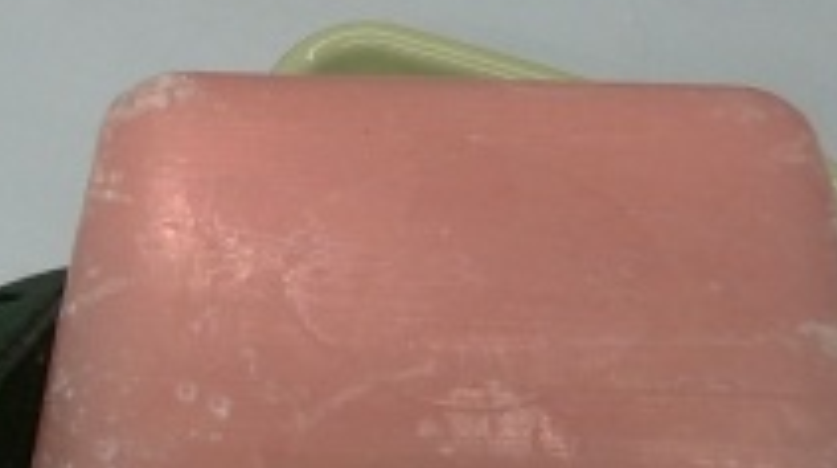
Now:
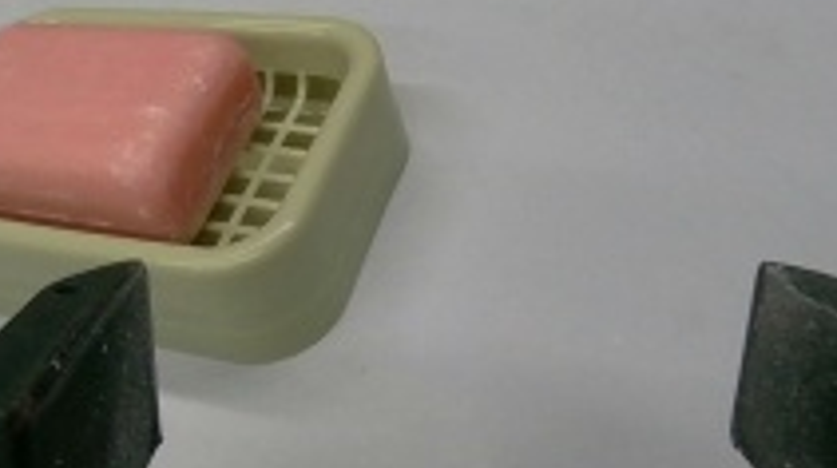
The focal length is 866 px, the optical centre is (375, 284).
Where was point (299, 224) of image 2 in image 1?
out of view
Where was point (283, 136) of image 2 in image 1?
hidden
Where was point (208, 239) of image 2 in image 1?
hidden
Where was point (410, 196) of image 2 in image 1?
hidden
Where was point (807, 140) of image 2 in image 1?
out of view
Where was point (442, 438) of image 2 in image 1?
out of view
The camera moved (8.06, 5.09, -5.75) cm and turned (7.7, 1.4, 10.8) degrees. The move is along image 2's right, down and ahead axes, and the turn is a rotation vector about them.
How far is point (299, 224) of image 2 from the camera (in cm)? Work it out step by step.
In image 1: out of view, so can't triangulate
Estimated depth ≈ 18.1 cm
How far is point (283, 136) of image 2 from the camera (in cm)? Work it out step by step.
In image 1: hidden, so can't triangulate
Estimated depth ≈ 22.1 cm
